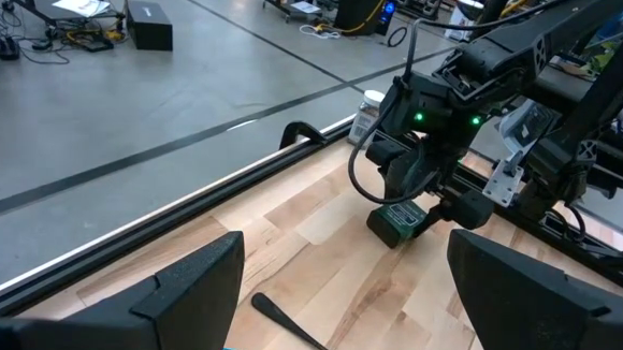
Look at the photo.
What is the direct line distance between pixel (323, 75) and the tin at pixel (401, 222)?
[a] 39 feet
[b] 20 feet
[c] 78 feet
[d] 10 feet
[d] 10 feet
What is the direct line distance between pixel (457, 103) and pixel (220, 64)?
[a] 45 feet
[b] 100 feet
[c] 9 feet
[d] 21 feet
[c] 9 feet
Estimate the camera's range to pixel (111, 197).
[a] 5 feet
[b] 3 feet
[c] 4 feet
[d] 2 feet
[a] 5 feet
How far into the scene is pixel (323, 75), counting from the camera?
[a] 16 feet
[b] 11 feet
[b] 11 feet
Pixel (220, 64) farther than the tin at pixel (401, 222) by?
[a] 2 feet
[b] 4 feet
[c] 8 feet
[c] 8 feet
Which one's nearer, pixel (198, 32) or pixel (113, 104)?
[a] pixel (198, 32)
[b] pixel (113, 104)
[b] pixel (113, 104)
